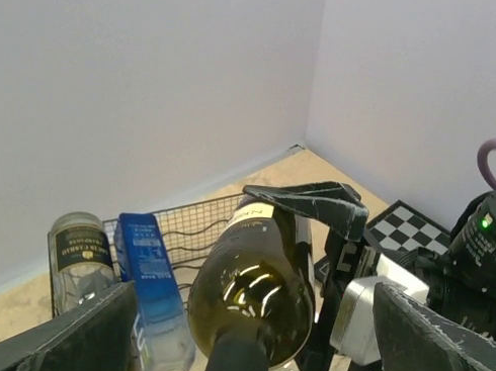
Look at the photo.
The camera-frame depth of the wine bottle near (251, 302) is 21 centimetres.
